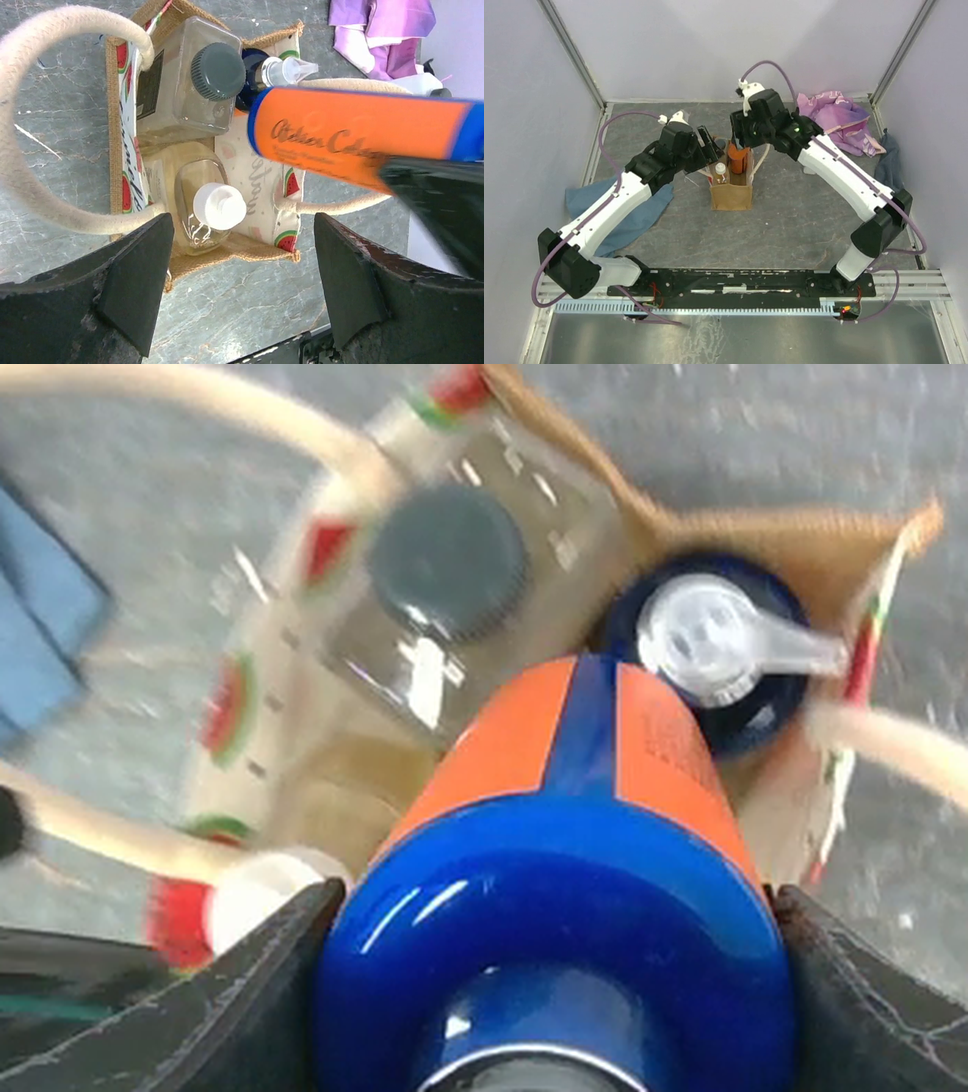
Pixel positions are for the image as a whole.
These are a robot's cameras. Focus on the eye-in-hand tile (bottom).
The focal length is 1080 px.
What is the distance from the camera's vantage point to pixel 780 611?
10.49 inches

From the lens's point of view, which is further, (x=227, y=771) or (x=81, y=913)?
(x=81, y=913)

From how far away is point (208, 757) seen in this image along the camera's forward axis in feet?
0.947

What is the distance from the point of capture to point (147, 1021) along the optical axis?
0.098 meters

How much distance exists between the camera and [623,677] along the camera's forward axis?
0.194 m

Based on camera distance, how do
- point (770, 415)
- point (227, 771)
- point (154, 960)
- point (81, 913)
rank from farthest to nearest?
point (81, 913)
point (770, 415)
point (227, 771)
point (154, 960)

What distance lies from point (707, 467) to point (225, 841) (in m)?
0.233

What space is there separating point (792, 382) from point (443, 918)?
355 mm

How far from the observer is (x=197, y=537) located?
45.5 centimetres

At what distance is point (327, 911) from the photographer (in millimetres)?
136

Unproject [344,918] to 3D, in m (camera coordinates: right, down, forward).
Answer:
(-0.015, 0.021, 0.117)

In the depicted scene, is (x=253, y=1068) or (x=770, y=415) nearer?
(x=253, y=1068)

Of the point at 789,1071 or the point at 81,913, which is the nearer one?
the point at 789,1071

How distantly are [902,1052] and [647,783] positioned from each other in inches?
2.02

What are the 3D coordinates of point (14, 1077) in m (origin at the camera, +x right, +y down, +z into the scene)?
(-0.037, 0.028, 0.087)

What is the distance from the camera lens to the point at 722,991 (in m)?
0.110

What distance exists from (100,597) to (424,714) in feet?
0.810

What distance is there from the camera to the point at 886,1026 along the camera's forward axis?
90mm

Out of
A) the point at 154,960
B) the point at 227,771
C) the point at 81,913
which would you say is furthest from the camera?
the point at 81,913

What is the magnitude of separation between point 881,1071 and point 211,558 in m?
0.405

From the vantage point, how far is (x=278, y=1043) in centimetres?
10.6

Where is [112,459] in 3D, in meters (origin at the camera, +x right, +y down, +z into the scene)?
(-0.153, -0.110, 0.465)

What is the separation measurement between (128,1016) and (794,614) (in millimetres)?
210
